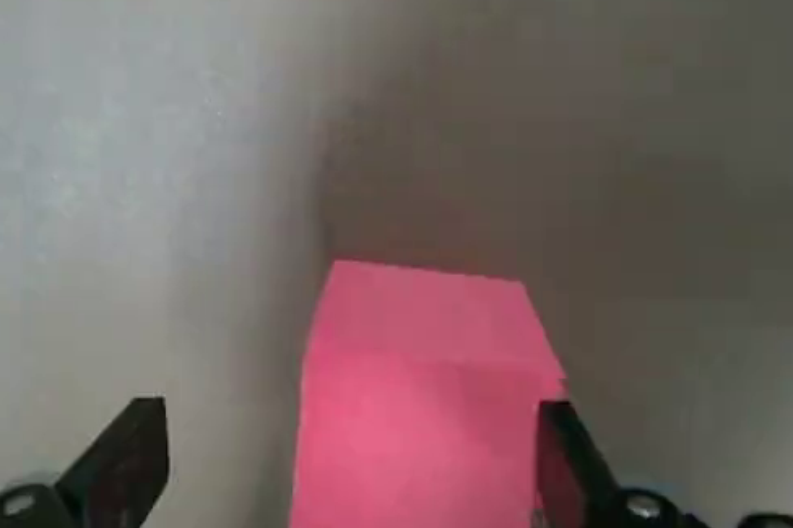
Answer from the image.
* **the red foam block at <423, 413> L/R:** Right.
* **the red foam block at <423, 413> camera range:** 6 inches.
